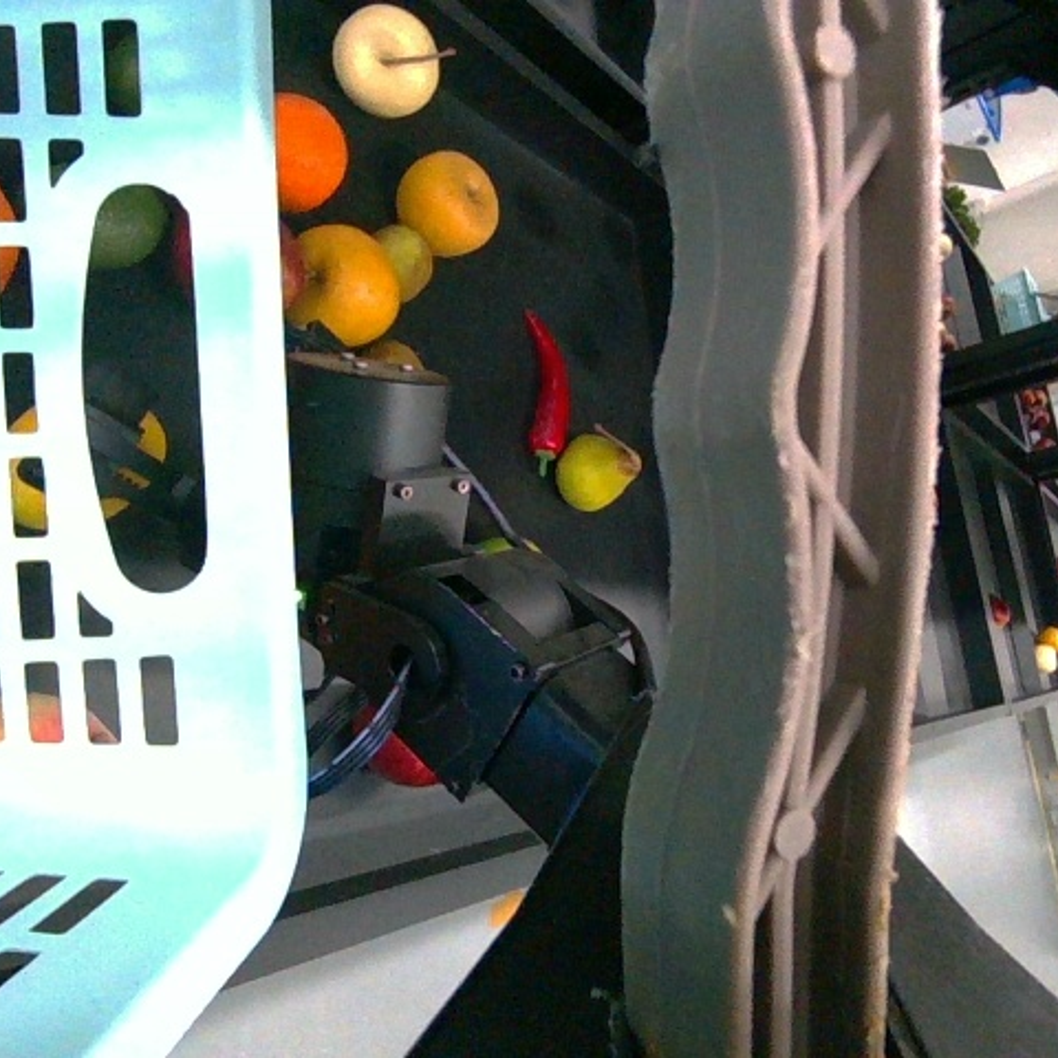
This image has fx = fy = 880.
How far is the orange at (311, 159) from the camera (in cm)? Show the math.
Real span ≈ 6.9 cm
Endpoints: (311, 100), (311, 208)
Apparent span = 208 − 100 = 108 px
Distance from the camera = focal length × real span / apparent span = 880 × 6.9 / 108 = 56.2 cm
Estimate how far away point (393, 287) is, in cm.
60.7
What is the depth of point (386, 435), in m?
0.31
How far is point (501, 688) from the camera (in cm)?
27.2
